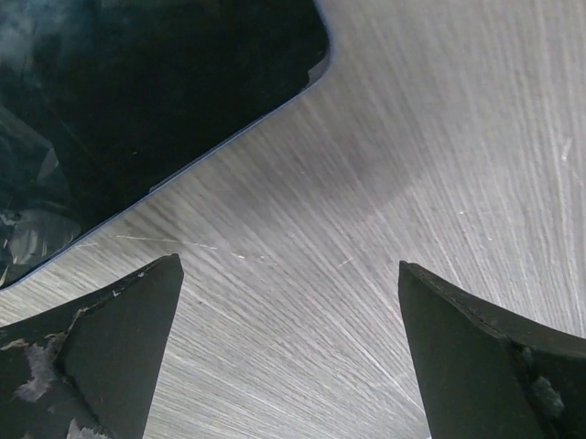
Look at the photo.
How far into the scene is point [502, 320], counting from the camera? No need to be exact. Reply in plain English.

Depth: 86 mm.

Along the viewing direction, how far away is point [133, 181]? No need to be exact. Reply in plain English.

Estimated at 130 mm.

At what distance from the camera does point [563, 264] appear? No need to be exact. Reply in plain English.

Depth: 240 mm.

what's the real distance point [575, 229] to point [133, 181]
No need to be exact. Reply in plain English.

It's about 232 mm.

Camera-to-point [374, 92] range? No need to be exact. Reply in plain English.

Roughly 140 mm from the viewpoint.

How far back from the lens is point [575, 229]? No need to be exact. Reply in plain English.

It's about 221 mm away.

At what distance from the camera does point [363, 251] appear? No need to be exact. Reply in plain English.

Point [363, 251] sits about 188 mm away.

